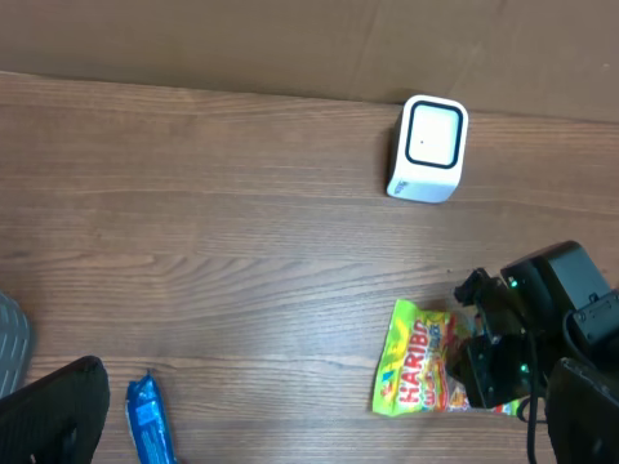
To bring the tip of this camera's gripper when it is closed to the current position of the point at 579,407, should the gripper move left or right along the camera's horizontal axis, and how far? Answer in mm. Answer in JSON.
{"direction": "right", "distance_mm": 47}

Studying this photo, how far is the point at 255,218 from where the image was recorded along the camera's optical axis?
22.13 inches

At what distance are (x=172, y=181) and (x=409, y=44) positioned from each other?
362 mm

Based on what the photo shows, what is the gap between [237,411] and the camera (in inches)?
19.07

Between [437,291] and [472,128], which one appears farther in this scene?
[472,128]

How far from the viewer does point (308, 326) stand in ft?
1.719

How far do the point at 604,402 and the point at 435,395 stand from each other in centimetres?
48.3

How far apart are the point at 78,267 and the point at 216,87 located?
1.026 feet

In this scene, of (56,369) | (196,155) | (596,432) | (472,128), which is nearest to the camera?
(596,432)

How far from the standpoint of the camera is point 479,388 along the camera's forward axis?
1.295 ft

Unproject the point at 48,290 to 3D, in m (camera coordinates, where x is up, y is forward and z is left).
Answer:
(-0.070, 0.505, 0.310)

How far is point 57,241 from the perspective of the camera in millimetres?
524

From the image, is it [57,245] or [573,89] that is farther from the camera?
[573,89]

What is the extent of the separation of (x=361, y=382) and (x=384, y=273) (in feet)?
0.463

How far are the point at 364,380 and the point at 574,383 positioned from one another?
0.461 m

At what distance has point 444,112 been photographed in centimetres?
54.7

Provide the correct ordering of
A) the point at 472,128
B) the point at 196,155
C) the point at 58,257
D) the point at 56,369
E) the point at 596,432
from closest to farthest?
the point at 596,432
the point at 56,369
the point at 58,257
the point at 196,155
the point at 472,128

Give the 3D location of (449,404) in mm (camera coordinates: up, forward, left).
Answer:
(-211, 505, -172)

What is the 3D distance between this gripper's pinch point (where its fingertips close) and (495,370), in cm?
36.4

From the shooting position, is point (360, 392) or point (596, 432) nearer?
point (596, 432)

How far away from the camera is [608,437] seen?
67mm

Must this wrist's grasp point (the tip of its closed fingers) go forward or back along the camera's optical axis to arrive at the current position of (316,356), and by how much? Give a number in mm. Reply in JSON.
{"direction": "forward", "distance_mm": 418}

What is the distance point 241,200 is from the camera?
56.8 cm

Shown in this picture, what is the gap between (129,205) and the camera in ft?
1.801

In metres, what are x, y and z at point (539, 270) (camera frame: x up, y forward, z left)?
(-0.031, 0.338, -0.190)

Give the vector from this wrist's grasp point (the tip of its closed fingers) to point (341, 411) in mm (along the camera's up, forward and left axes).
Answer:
(-180, 401, -35)

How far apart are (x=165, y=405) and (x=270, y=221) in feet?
0.832
